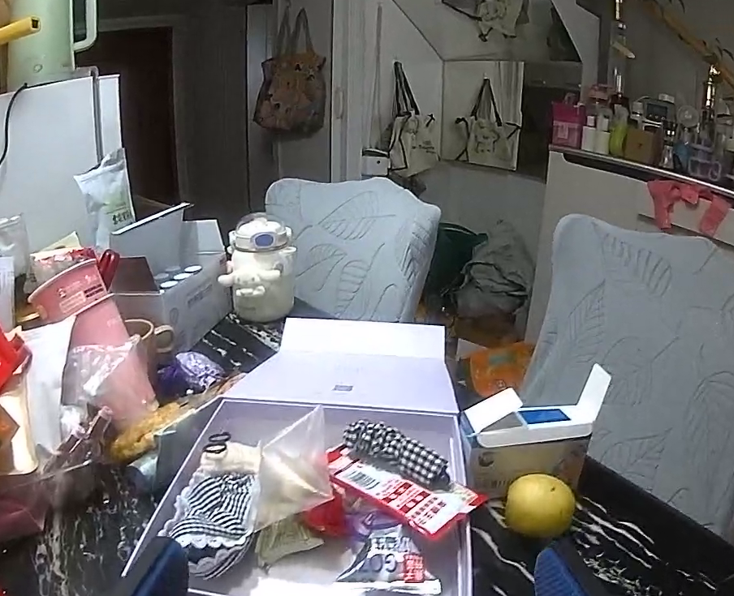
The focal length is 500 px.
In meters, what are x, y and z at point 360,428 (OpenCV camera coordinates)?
(-0.005, 0.100, 0.375)

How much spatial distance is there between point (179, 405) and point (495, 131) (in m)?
2.50

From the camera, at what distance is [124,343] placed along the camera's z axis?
460 mm

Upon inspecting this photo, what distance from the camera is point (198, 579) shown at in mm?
305

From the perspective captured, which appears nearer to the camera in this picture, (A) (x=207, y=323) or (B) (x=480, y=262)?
(A) (x=207, y=323)

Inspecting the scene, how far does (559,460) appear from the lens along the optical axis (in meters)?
0.40

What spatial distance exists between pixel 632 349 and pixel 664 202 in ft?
3.30

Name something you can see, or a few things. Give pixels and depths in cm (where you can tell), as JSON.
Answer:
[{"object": "small white box", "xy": [530, 439], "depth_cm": 38.9}, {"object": "yellow fruit", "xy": [538, 503], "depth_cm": 34.1}, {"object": "rolled checked cloth", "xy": [396, 447], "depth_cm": 35.2}, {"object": "clear bag", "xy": [291, 471]}]

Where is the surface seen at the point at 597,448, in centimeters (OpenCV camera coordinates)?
(33.8, 20.5, 64.6)

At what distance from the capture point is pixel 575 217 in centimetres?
71.9

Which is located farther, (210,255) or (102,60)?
(102,60)

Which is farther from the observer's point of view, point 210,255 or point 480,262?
point 480,262

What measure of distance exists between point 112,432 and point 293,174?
2.24 meters

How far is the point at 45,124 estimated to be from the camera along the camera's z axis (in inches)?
31.48

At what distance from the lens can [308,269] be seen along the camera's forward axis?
0.90 m

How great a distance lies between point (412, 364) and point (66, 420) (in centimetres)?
39.6

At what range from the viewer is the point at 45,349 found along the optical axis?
404mm

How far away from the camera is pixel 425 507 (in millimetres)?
315
